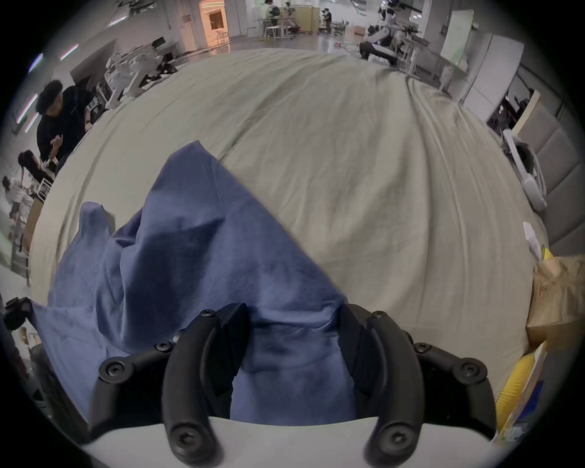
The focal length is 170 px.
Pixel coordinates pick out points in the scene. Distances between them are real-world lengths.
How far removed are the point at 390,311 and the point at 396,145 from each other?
0.17 meters

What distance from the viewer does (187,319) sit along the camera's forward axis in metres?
0.11

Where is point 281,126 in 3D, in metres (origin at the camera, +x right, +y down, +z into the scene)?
(-0.012, -0.113, 0.158)

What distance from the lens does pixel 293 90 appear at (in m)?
0.19

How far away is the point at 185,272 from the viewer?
0.12m

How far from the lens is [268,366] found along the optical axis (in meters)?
0.09

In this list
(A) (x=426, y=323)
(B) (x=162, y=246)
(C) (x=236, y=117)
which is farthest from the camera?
(C) (x=236, y=117)

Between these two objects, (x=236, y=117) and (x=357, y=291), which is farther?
(x=236, y=117)

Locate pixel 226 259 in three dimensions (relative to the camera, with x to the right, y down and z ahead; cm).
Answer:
(-4.9, 1.8, 12.2)

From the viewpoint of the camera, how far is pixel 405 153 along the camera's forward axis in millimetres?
149

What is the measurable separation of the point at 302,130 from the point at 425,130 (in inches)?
7.50

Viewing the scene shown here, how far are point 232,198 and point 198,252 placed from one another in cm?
5.1

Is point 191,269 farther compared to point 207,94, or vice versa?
point 207,94

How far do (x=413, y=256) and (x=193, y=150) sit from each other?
0.22 meters

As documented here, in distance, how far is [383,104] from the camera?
18.9 centimetres

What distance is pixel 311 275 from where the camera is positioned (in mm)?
113

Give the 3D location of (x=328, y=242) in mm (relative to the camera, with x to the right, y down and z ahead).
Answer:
(24, 5, 115)

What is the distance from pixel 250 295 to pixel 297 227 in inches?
2.25

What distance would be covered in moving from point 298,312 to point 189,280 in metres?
0.09

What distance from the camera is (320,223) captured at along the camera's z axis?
11.9 cm

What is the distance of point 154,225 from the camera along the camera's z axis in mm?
115

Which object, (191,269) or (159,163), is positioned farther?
(159,163)

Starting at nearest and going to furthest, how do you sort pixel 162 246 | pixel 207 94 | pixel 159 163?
pixel 162 246 → pixel 159 163 → pixel 207 94
